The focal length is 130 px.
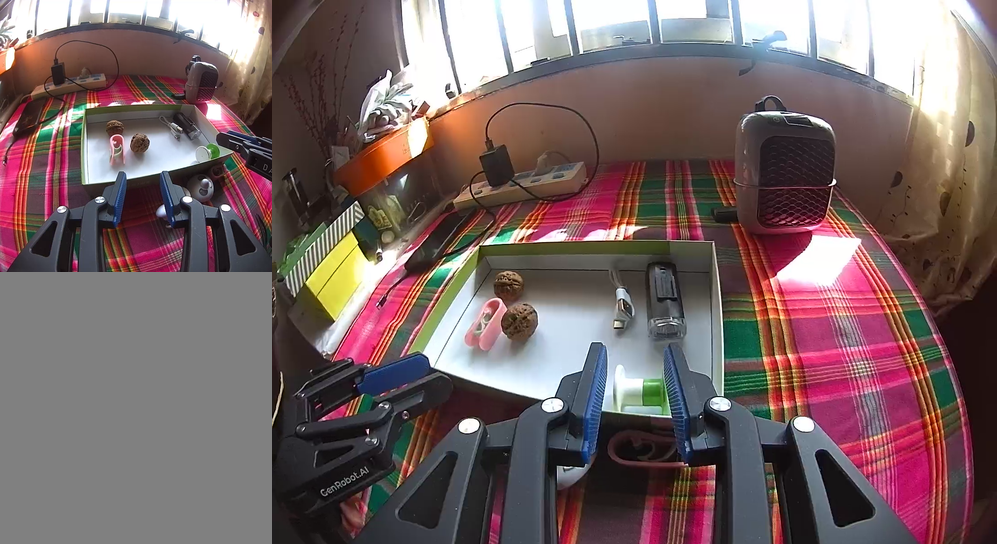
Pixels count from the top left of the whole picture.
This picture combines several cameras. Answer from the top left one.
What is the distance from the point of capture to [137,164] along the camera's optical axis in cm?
18.8

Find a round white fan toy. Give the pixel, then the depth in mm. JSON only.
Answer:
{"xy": [200, 187], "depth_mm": 149}

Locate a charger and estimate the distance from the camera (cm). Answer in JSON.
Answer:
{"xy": [58, 74], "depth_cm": 31.0}

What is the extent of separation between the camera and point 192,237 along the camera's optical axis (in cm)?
4.3

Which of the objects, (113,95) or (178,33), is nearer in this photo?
(113,95)

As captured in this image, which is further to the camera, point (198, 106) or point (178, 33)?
point (178, 33)

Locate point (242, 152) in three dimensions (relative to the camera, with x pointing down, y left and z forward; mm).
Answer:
(18, -120, 110)

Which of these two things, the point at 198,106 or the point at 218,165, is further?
the point at 198,106

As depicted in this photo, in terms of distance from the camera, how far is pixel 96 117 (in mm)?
237

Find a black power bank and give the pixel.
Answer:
[29, 117]

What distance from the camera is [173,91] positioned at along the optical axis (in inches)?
16.29

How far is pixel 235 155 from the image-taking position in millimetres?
224

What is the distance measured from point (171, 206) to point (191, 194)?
3.97 inches

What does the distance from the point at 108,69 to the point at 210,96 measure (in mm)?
382

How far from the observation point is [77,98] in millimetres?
316

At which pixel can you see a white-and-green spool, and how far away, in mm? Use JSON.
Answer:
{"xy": [206, 152], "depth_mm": 178}

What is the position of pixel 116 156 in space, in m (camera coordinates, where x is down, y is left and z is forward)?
(0.029, 0.028, 0.182)

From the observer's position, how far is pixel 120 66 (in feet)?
1.494

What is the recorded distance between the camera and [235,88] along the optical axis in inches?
21.54

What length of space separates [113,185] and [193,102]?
0.342m

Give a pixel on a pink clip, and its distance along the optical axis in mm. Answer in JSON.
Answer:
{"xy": [117, 151], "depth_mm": 189}

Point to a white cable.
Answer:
(173, 127)

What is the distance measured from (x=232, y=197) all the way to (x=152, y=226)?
0.146 m
